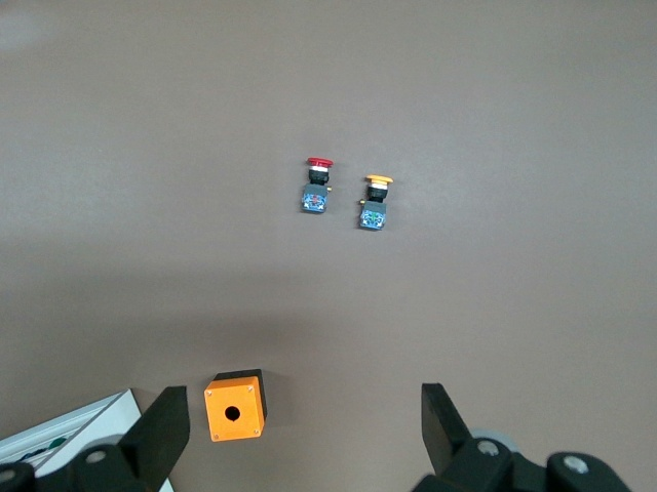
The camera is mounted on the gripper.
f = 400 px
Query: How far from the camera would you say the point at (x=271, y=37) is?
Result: The point at (x=271, y=37) lies at roughly 58.4cm from the camera.
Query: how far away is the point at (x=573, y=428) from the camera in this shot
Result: The point at (x=573, y=428) sits 62.5cm from the camera.
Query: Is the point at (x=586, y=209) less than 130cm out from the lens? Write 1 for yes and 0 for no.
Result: 1
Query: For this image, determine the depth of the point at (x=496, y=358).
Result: The estimated depth of the point at (x=496, y=358) from the camera is 61.8cm.
